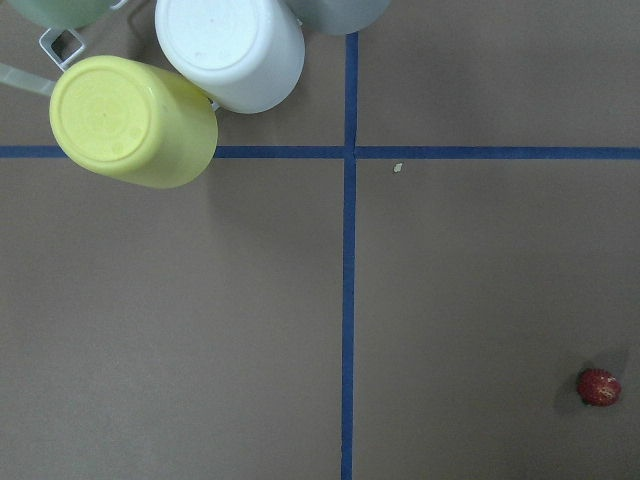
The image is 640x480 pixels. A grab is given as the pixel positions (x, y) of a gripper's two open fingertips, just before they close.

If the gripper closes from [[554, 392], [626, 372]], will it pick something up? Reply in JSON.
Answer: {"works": true}

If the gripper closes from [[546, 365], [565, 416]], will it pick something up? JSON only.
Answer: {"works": false, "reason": "misses"}

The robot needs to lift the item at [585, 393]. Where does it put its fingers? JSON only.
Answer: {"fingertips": [[567, 404], [610, 358]]}

